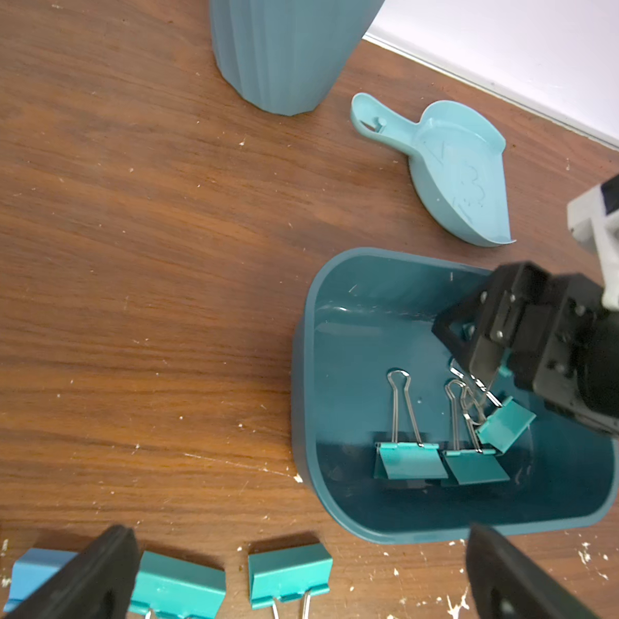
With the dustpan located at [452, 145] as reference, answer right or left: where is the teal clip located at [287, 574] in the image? left
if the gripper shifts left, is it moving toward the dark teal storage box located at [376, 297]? nope
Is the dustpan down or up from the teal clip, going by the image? up
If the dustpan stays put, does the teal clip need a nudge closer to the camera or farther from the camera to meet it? farther
